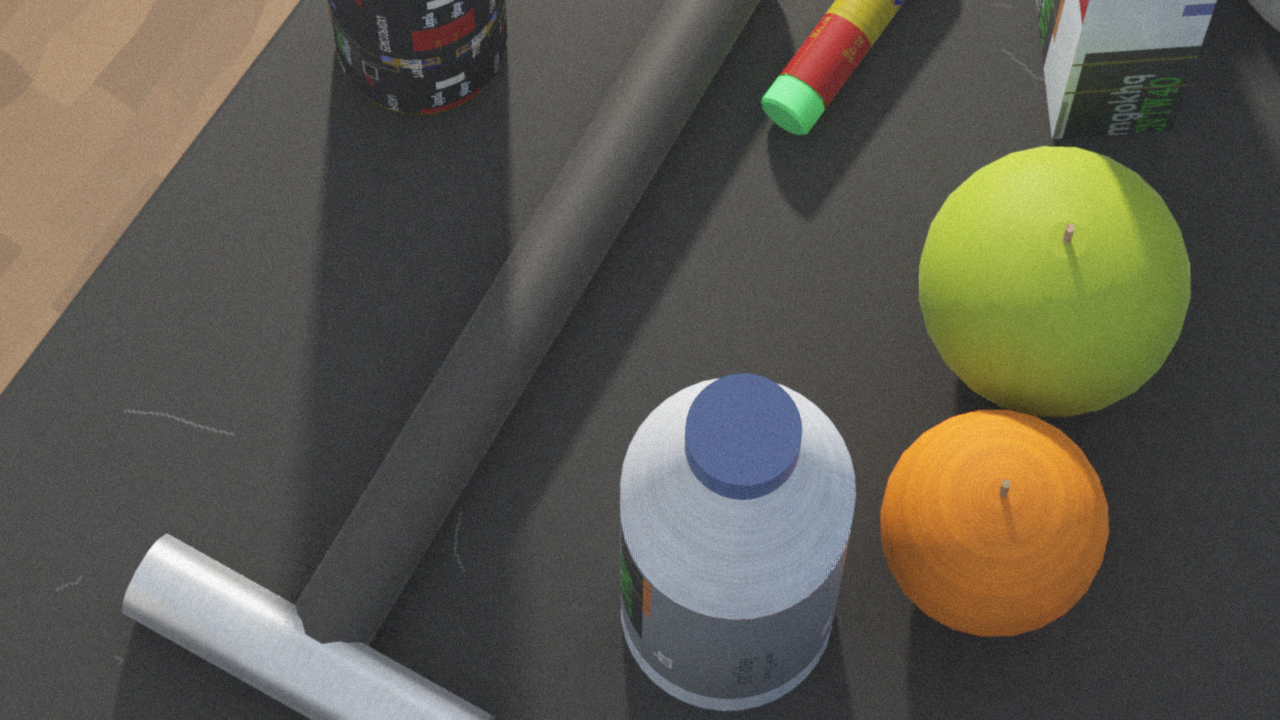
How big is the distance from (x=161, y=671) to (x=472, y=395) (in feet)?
0.400

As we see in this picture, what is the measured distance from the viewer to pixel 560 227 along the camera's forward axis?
4.117 ft

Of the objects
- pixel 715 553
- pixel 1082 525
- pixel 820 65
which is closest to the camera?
pixel 715 553

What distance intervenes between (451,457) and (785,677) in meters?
0.117

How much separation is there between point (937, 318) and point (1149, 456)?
0.085m

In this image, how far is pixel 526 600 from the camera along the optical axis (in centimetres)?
124.5

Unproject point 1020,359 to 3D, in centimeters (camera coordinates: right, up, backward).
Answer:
(10.9, 0.0, -120.9)

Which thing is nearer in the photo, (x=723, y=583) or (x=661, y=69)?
(x=723, y=583)

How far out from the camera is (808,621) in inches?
45.95

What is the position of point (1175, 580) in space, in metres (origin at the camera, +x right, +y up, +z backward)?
(0.158, -0.065, -1.248)

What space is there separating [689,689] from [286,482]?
5.45 inches

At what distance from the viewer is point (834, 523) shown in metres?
1.118

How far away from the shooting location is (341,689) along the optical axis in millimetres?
1210

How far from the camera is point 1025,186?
47.78 inches

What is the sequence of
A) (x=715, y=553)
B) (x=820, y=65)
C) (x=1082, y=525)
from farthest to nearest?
1. (x=820, y=65)
2. (x=1082, y=525)
3. (x=715, y=553)

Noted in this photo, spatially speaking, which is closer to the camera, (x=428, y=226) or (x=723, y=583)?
(x=723, y=583)

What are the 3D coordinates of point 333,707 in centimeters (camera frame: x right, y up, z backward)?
(-8.8, -10.0, -121.1)

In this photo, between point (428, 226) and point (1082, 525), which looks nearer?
point (1082, 525)

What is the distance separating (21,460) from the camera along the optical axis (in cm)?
125.8

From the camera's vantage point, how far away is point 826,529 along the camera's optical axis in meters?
1.115

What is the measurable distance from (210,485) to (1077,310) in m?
0.263

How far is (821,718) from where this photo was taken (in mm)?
1235

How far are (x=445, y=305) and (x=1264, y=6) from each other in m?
0.267
